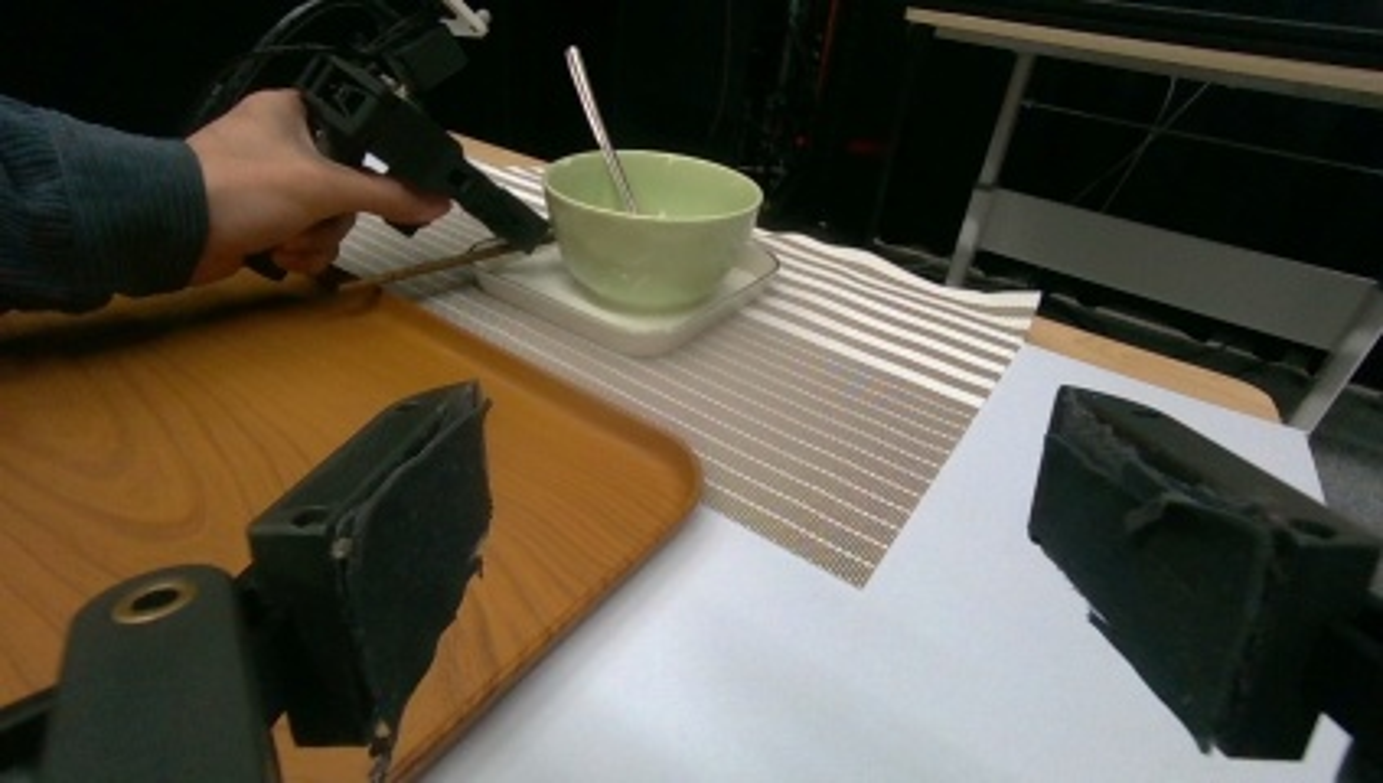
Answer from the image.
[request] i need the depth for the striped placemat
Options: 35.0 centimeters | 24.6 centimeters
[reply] 35.0 centimeters
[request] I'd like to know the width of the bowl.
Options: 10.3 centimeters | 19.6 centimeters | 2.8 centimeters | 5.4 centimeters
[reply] 10.3 centimeters
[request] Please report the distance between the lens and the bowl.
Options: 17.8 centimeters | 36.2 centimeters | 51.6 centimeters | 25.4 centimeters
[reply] 36.2 centimeters
